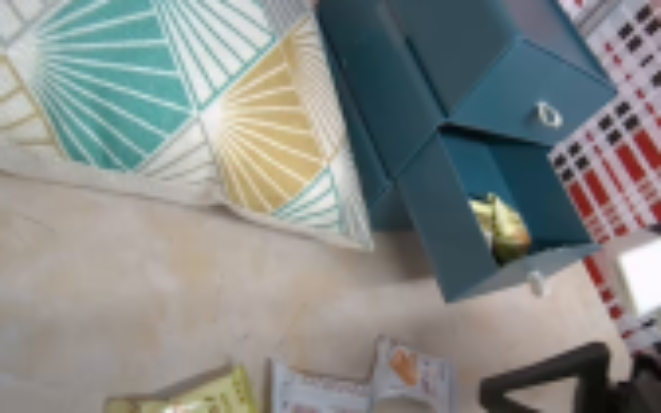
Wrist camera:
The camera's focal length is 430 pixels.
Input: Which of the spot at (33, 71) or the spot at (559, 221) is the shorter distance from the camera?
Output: The spot at (33, 71)
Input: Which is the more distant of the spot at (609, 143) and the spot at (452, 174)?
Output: The spot at (609, 143)
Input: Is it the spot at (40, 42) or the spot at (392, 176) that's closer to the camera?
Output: The spot at (40, 42)
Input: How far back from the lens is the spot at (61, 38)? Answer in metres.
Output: 0.234 metres
